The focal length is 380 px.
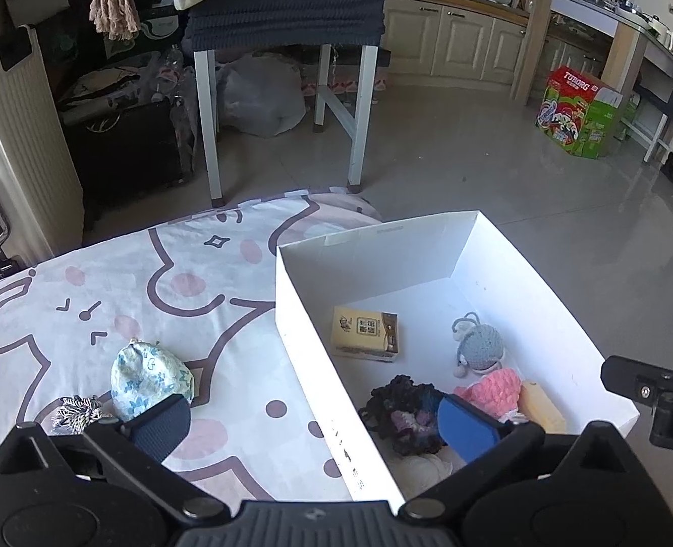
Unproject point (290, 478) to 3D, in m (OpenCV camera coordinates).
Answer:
(-0.041, 0.190, 0.311)

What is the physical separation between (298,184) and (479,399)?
744 millimetres

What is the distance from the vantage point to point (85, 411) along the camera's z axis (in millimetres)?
290

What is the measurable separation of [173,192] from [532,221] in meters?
0.969

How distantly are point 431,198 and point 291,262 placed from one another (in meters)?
0.688

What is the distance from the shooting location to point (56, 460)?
0.195 feet

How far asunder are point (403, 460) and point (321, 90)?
105.1 centimetres

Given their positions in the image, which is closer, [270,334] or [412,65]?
[270,334]

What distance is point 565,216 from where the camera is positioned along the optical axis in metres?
1.011

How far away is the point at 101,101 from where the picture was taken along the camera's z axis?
2.253 feet

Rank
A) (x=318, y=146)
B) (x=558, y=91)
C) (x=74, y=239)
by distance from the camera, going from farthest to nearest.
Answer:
(x=558, y=91), (x=318, y=146), (x=74, y=239)

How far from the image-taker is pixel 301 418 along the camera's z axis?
35.7cm

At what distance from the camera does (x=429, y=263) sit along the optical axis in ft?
1.570

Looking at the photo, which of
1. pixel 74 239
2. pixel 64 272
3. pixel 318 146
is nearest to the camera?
pixel 64 272

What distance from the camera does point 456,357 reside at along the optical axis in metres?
0.426

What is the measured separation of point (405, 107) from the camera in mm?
1408

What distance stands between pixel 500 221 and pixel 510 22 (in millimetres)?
1429

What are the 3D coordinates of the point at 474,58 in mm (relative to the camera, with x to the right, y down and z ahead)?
(724, -1126, 1631)

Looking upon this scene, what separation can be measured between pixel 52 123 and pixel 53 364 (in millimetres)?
525

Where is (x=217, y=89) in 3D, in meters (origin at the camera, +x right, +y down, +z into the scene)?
(-0.351, -0.572, 1.014)

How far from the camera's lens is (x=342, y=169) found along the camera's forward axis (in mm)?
1023

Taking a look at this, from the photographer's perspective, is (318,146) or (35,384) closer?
(35,384)

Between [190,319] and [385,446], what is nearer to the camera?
[385,446]
